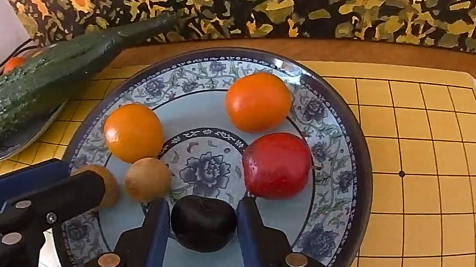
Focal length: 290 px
Prompt: Where along the depth axis is the red fruit at (278,160), counting from the camera?
Response: Depth: 119 mm.

Prompt: Tell me the width of the red fruit at (278,160) in the real world.
Response: Best guess: 30 mm.

Prompt: Distance from the yellow grid board at (443,230) to the dark fruit at (202,224)?
Response: My estimate is 123 mm.

